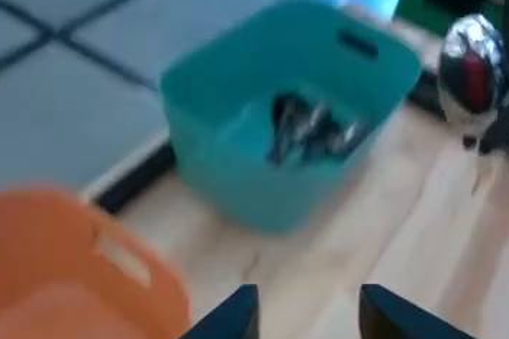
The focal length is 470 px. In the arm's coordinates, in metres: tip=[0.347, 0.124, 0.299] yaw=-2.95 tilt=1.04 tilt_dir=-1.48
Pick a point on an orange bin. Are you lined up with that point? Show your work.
Orange bin: at (28, 304)
Spot straight below the gripper: below the picture
Gap right in the picture ≈ -0.173 m
Gap up in the picture ≈ 0.146 m
Picture right, in the arm's axes = (cos(yaw), sin(yaw)) = (cos(-2.95), sin(-2.95)) = (-0.982, -0.190)
Picture up, in the arm's axes = (-sin(yaw), cos(yaw)) = (0.190, -0.982)
Move = gap right × picture right + gap up × picture up = -0.173 × (-0.982, -0.190) + 0.146 × (0.190, -0.982) = (0.198, -0.111) m
New position = tip + move = (0.347, 0.124) + (0.198, -0.111) = (0.545, 0.013) m
Length of the move = √(0.198² + (-0.111)²) = 0.227 m
Lined up (within 0.02 m)? 0.227 ≥ 0.02, so no
